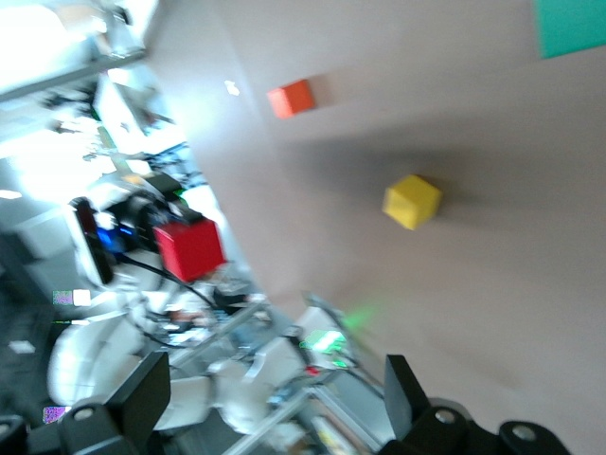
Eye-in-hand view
[request] Exercise: find the lateral displacement from the fingertips to the yellow cube.
[reply] right 0.160 meters
[request] If the gripper moves 0.2 meters in the direction it points, is it still short of the yellow cube, or not?
[reply] yes
[request] In the robot's wrist image, does the tool tip move up or down to aim at the yellow cube?
[reply] up
